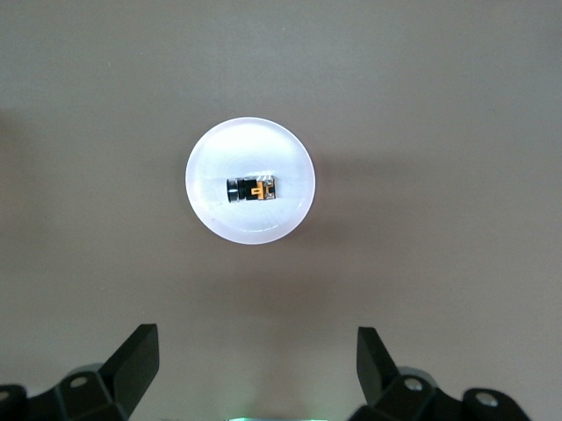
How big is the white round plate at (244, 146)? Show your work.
Physical size ≈ 18.5 cm
Opposite edges: (204, 135), (296, 226)
Size in the image = √((296 − 204)² + (226 − 135)²) = 129 px
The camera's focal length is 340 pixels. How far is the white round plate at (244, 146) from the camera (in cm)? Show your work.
Distance from the camera = focal length × physical size ÷ size in the image = 340 × 18.5 ÷ 129 = 48.8 cm
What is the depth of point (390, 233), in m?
0.52
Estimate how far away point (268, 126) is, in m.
0.47
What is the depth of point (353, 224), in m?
0.52
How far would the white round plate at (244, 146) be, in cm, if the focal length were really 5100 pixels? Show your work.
Distance from the camera = focal length × physical size ÷ size in the image = 5100 × 18.5 ÷ 129 = 731.4 cm
